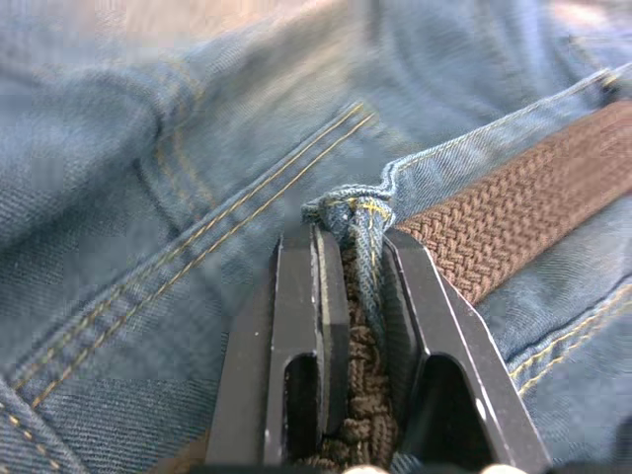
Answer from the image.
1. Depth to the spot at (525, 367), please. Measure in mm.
About 99 millimetres
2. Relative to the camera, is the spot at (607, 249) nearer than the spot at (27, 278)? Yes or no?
No
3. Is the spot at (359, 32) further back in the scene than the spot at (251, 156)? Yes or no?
Yes
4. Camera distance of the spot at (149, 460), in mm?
About 80 millimetres
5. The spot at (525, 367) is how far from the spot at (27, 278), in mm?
About 124 millimetres
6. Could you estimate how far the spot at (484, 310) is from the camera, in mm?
About 107 millimetres
